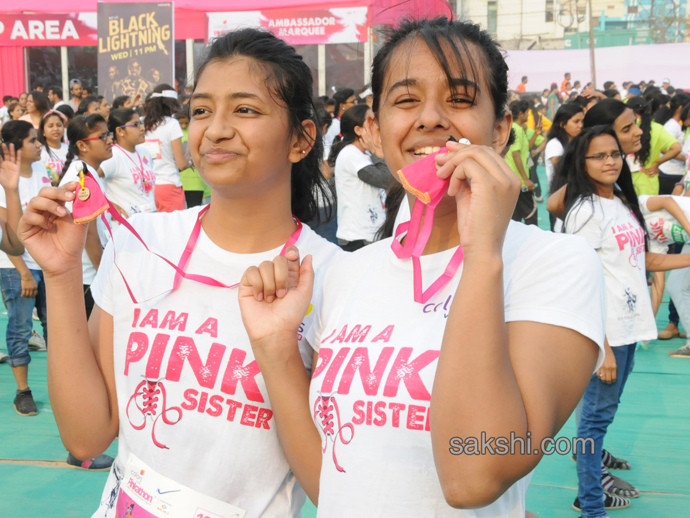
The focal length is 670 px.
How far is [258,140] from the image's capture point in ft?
4.97

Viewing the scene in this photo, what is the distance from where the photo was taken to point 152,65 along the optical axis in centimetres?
960

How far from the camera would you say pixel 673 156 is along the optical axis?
7.27 m

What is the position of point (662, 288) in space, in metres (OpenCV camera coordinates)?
(3.00, 0.27, 6.32)

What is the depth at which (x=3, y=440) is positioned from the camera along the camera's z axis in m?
4.07

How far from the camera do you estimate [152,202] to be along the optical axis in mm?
5617

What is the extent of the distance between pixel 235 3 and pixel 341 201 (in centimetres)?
1149

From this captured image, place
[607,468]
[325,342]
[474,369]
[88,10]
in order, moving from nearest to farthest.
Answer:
[474,369], [325,342], [607,468], [88,10]

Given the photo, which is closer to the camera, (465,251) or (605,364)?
(465,251)

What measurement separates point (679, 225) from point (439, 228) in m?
3.37

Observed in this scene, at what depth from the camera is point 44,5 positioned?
643 inches

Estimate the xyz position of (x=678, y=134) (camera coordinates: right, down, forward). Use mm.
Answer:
(4399, -1641, 8812)

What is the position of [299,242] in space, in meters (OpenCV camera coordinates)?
(-0.11, -0.04, 1.62)

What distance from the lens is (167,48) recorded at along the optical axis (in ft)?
31.0

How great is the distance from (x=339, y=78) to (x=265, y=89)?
15938mm

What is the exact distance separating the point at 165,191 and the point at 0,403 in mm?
3286

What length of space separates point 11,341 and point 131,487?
359cm

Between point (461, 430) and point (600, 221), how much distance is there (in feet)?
8.15

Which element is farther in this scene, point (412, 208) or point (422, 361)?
point (412, 208)

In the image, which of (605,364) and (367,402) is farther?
(605,364)

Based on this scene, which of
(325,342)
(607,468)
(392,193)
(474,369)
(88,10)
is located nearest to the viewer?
(474,369)

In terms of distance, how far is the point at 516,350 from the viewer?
3.49 feet

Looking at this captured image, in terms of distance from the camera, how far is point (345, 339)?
49.8 inches
